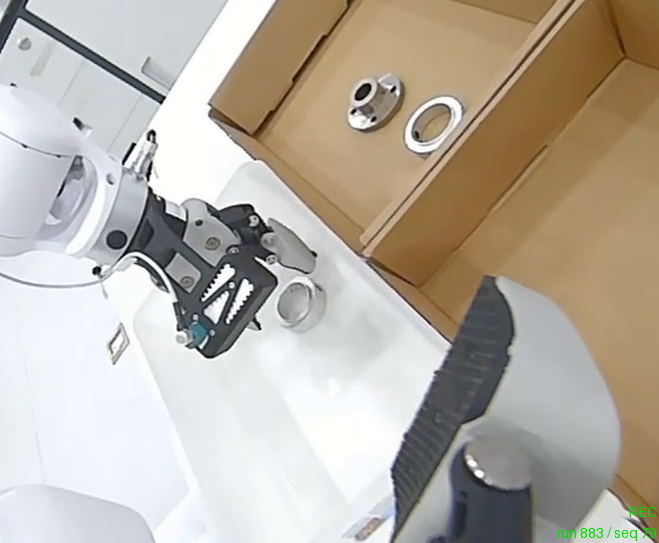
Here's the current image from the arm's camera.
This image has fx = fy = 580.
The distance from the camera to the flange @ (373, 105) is 21.8 inches.
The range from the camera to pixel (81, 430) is 80.1 inches.
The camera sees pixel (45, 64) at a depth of 37.2 inches.
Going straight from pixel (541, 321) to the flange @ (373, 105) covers 19.2 inches.
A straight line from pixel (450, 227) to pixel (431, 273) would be 1.5 inches long.
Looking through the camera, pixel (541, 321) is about 3.7 inches away.
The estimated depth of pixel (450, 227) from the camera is 17.5 inches.
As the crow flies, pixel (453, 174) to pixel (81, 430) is 79.8 inches.
